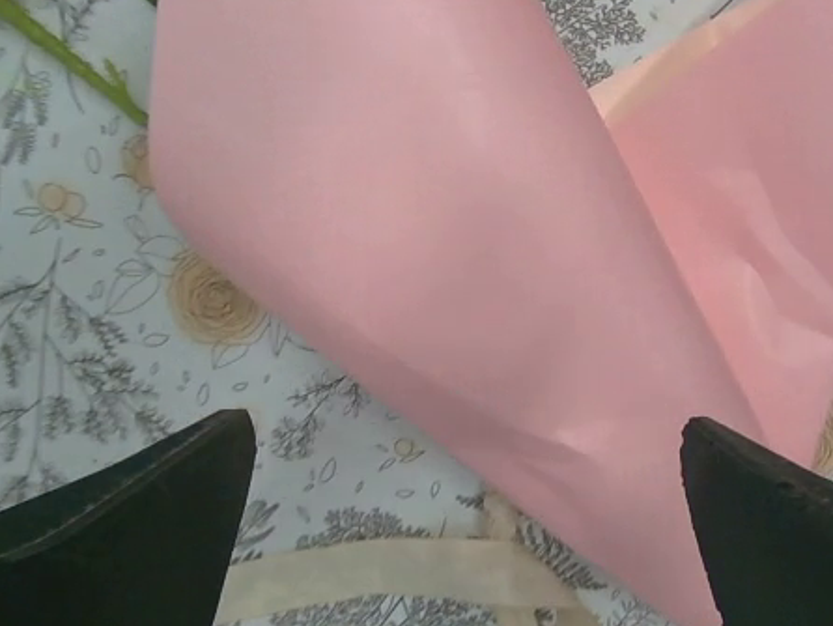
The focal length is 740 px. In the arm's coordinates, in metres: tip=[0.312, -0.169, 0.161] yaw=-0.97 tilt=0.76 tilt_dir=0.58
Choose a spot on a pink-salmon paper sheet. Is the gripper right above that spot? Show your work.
Pink-salmon paper sheet: at (557, 270)
Spot straight below the gripper: (461, 377)
Offset right in the image ≈ 0.026 m
Offset up in the image ≈ 0.032 m
Image right, in the arm's axes = (cos(yaw), sin(yaw)) = (cos(-0.97), sin(-0.97)) = (0.565, -0.825)
Image up, in the arm's axes = (-sin(yaw), cos(yaw)) = (0.825, 0.565)
Move = offset right · image right + offset up · image up = 0.026 · (0.565, -0.825) + 0.032 · (0.825, 0.565) = (0.041, -0.003) m
New position = tip + move = (0.312, -0.169) + (0.041, -0.003) = (0.353, -0.172) m
Length of the move = √(0.041² + (-0.003)²) = 0.041 m
Lined up (within 0.02 m)? 0.041 ≥ 0.02, so no
